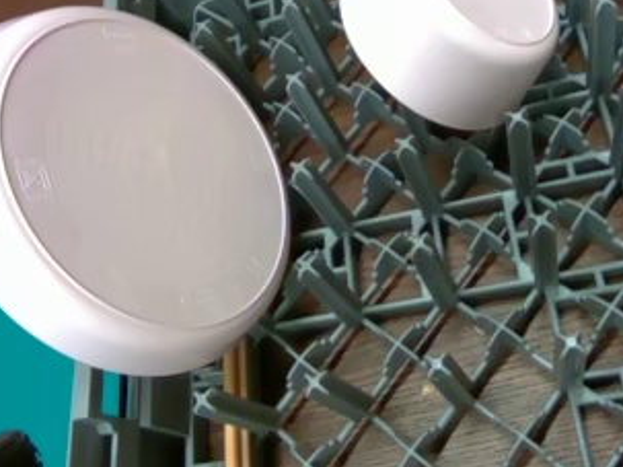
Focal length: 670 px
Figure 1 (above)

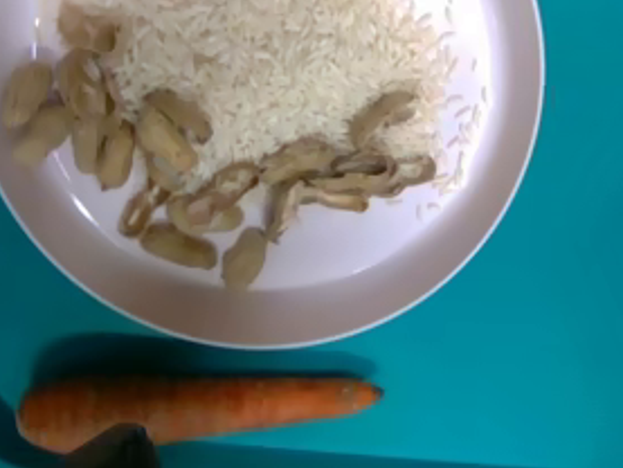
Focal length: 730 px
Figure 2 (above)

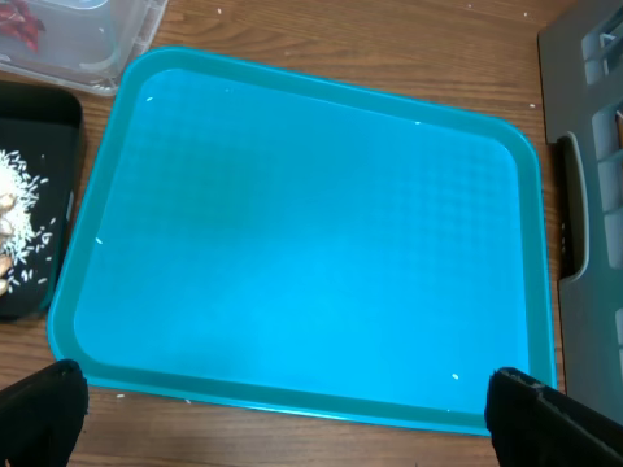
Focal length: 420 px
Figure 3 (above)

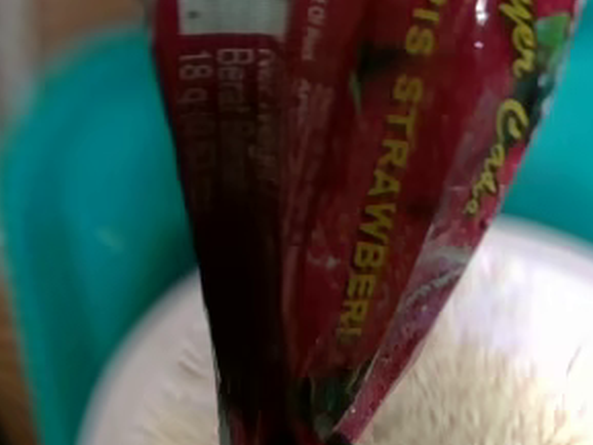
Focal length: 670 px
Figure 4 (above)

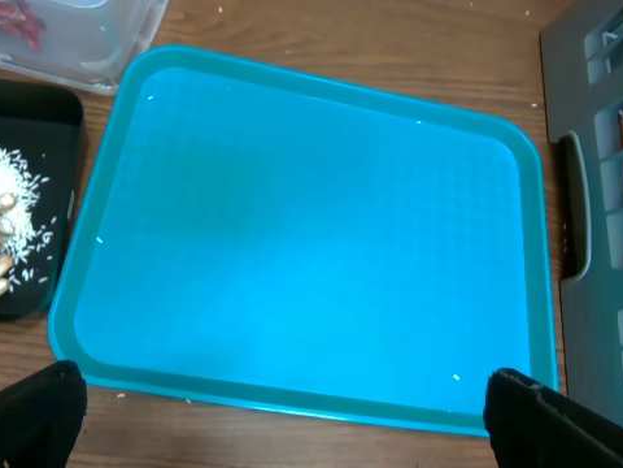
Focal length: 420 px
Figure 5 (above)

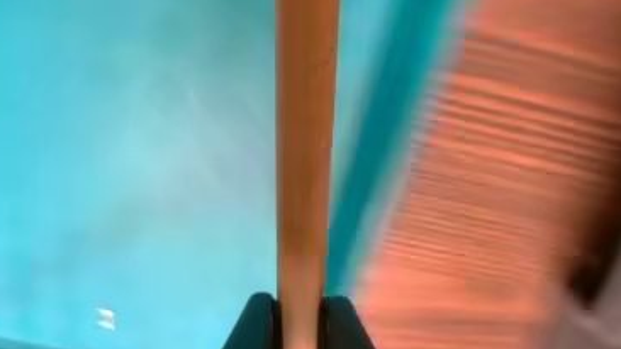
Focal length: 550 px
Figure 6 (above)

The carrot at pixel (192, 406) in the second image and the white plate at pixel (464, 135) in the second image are 140 mm apart.
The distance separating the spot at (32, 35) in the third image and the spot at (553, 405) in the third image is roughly 417 mm.
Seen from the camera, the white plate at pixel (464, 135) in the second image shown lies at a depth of 263 mm.
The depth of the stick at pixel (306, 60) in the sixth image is 69 mm.
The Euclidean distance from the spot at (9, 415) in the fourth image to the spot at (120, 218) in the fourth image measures 79 mm.
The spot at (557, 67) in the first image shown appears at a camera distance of 383 mm.
